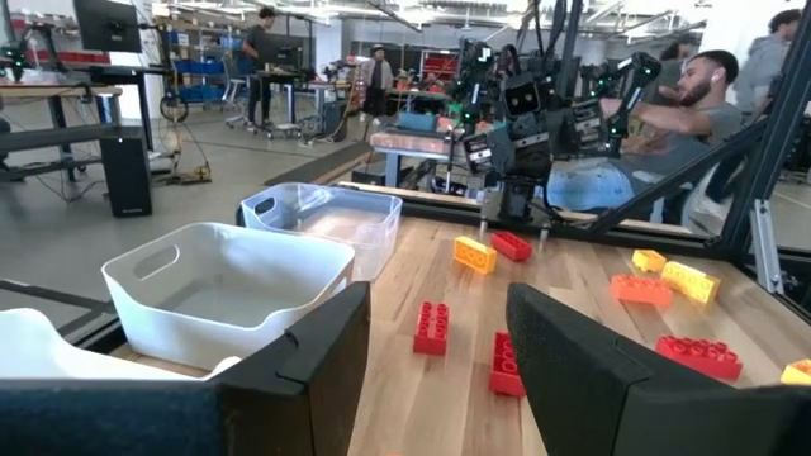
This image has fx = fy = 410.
<question>Please say whether the white bin located at (212, 286) lies to the right of the robot's hand.</question>
<answer>no</answer>
<question>Which side of the fingers is the red block located at (702, 355) on, and how far over? Round it.</question>
<answer>right by 28cm</answer>
<question>Is the red block located at (702, 355) beyond where the jaws end up after a 11cm advance along their pointing direction?</question>
<answer>yes</answer>
<question>How far must you still advance to be level with the white bin located at (212, 286)? Round it.</question>
<answer>32cm</answer>
<question>What vertical offset, in the gripper frame, lies between the red block located at (702, 355) and the gripper's approach axis? Round it.</question>
<answer>down by 19cm</answer>
